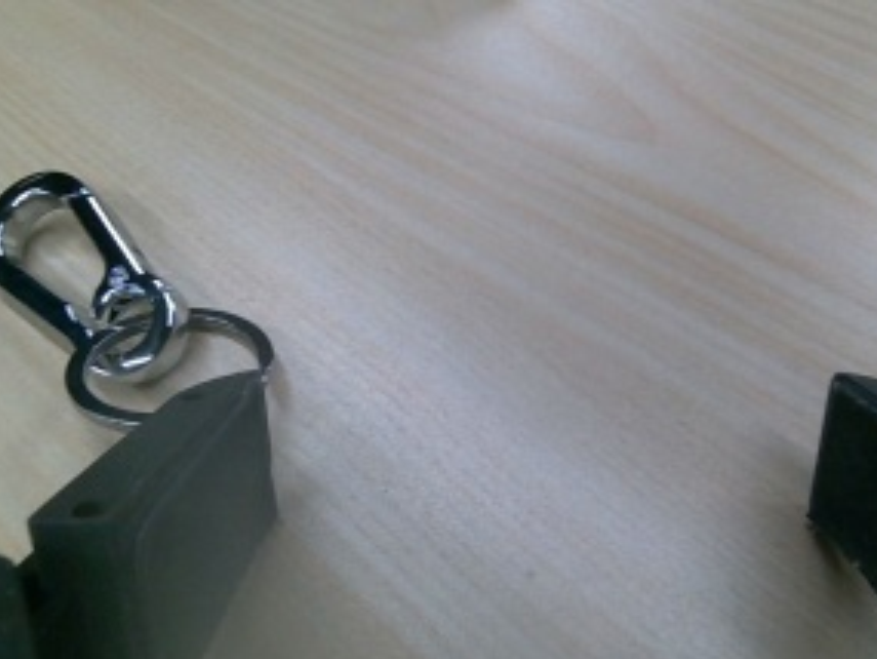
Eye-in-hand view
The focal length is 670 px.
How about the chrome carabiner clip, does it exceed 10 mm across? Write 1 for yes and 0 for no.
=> 1
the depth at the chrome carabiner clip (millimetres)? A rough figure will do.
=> 115 mm
